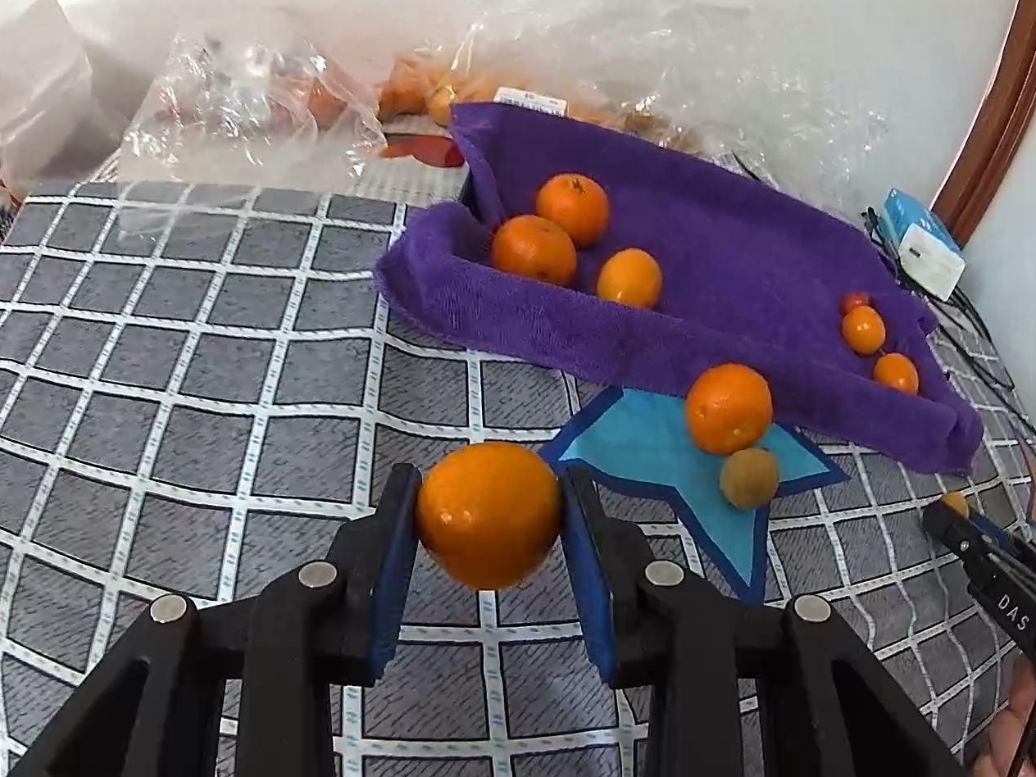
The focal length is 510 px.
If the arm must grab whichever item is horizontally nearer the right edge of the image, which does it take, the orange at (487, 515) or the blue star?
The blue star.
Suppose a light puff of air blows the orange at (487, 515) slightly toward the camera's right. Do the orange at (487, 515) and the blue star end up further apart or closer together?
Closer together.
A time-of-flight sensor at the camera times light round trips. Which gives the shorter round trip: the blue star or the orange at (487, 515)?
The orange.
